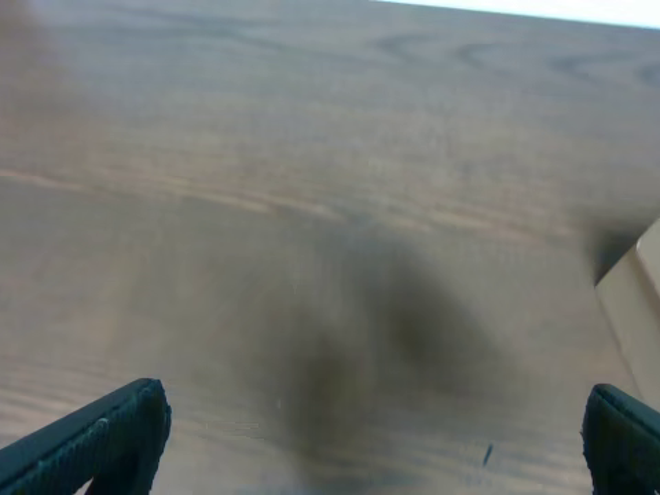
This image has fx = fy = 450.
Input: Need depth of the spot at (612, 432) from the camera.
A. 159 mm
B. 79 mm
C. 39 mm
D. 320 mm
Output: B
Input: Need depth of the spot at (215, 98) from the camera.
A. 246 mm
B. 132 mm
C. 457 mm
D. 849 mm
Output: C
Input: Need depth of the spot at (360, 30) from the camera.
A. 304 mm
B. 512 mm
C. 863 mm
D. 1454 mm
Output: B
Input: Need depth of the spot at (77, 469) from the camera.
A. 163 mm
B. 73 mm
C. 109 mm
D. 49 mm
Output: B
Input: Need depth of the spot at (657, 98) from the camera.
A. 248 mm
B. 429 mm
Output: B
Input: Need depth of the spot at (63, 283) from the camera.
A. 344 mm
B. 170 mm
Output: A
